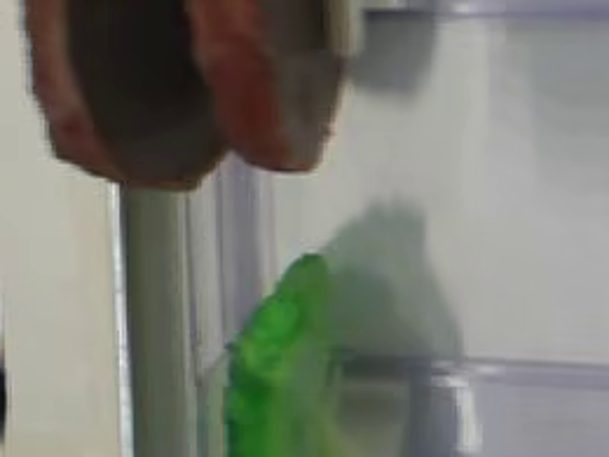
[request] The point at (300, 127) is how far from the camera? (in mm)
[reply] Maybe 231 millimetres.
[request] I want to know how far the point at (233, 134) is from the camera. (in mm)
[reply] It's about 225 millimetres away.
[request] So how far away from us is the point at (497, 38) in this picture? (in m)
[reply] The camera is 0.289 metres from the point at (497, 38).
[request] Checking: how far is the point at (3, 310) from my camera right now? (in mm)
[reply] Its depth is about 339 millimetres.
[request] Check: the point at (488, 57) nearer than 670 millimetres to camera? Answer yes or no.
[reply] Yes.
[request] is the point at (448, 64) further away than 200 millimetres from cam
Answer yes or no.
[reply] Yes.
